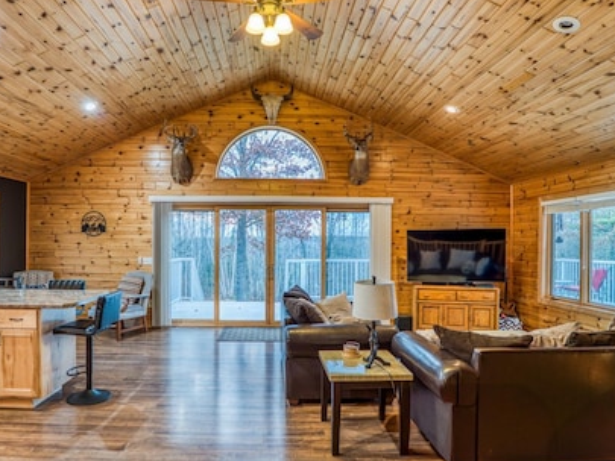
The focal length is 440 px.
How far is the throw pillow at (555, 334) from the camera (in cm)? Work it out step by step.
Endpoints: (532, 336), (580, 325)
Real size ≈ 36.4 cm
Size in pixels = √((580 − 532)² + (336 − 325)²) = 49 px
Distance from the camera = focal length × real size ÷ size in pixels = 440 × 36.4 ÷ 49 = 326.9 cm
